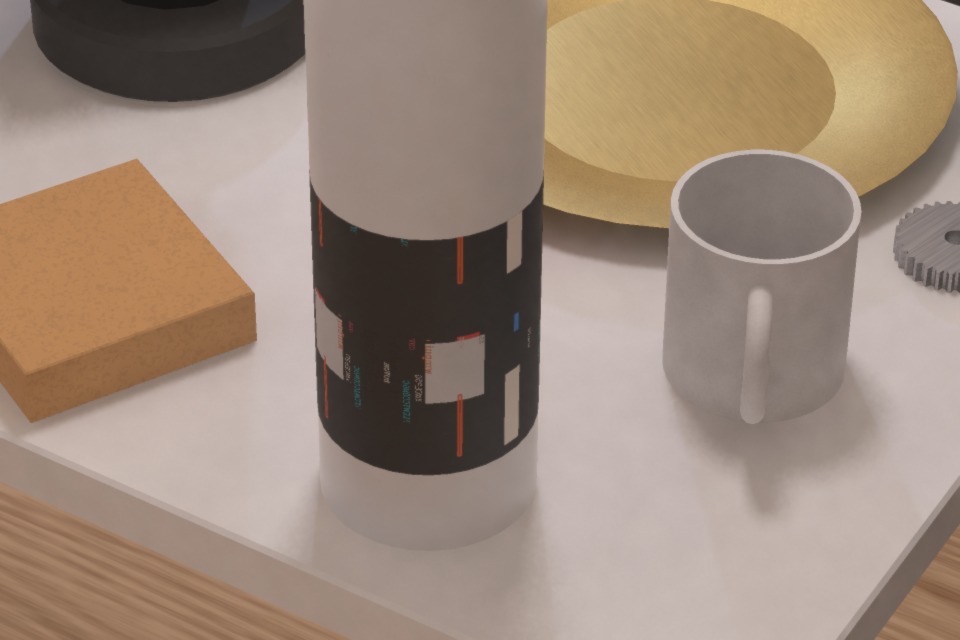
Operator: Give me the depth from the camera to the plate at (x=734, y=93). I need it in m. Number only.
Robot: 1.51
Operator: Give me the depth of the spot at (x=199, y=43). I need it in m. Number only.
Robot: 1.49
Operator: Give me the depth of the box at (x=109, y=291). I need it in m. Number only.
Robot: 1.35
